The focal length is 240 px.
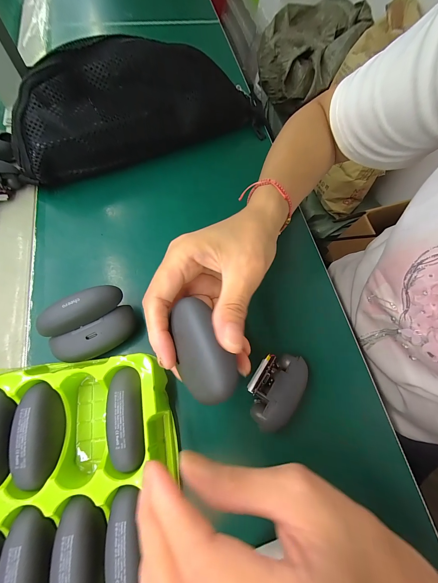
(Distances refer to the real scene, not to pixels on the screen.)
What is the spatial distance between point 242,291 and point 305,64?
112.1 cm

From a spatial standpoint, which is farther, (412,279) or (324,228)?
(324,228)

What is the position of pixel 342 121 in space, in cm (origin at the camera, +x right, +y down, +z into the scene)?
(12.8, -17.6, 24.7)

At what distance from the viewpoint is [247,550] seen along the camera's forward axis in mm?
94

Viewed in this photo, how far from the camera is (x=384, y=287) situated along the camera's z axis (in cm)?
27.0

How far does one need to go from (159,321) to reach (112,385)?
6.7 cm

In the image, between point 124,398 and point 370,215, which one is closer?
point 124,398

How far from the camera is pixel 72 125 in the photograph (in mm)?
235

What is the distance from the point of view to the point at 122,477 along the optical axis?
15.5 cm

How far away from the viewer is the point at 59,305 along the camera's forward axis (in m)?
0.181

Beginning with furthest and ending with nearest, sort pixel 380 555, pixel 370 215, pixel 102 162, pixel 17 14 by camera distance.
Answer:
pixel 370 215, pixel 17 14, pixel 102 162, pixel 380 555

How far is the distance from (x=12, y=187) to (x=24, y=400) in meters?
0.231

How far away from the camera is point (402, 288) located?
243 mm

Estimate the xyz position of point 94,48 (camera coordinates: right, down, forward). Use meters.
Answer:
(-0.125, -0.241, 0.234)

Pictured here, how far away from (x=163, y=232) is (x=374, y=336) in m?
0.357

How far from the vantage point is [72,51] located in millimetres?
230

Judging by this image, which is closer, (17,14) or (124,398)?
(124,398)

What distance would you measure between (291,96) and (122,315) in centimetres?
108.4

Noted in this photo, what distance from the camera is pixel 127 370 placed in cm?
17.8

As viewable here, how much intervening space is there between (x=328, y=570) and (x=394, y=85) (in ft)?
1.011

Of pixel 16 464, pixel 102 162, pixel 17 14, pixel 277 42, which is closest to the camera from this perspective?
pixel 16 464

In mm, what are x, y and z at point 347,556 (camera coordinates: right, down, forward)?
(53, 109, 98)

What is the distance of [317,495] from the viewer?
116mm
